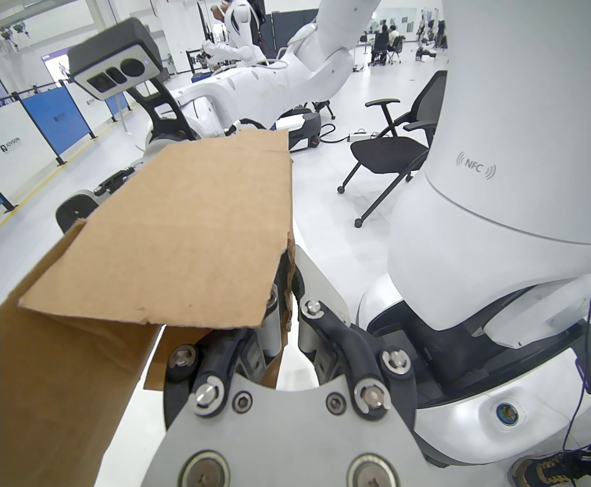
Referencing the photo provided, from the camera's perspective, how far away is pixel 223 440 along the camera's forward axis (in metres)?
0.051

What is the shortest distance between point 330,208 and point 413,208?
4.733ft

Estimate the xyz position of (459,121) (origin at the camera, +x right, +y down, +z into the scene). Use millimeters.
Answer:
(160, -120, 195)

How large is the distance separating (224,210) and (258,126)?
10.47 inches

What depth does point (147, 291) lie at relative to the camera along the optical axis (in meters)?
0.065

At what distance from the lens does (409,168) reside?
1222mm

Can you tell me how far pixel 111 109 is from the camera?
4637 millimetres

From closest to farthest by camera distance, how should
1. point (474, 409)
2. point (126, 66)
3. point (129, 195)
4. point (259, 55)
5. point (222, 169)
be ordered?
point (129, 195), point (222, 169), point (126, 66), point (474, 409), point (259, 55)

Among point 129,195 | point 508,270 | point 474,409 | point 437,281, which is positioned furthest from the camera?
point 474,409

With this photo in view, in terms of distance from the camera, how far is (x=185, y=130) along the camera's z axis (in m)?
0.253

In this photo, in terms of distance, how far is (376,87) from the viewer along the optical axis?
13.906ft

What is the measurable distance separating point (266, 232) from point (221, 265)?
0.81 inches

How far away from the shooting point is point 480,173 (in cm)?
18.7

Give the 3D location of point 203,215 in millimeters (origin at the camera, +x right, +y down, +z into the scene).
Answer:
(-33, -13, 86)

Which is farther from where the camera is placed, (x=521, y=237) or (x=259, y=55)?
(x=259, y=55)

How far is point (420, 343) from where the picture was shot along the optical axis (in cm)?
70.5

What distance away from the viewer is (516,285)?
20.0 cm

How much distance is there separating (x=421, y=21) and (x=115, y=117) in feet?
24.087

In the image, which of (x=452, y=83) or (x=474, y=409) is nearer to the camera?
(x=452, y=83)

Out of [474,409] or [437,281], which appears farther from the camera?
[474,409]

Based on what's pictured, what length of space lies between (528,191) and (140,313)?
10.40 inches

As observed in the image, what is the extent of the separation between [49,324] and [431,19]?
7560 millimetres

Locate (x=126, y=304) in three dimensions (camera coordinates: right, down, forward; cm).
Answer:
(-4.7, 1.6, 6.3)
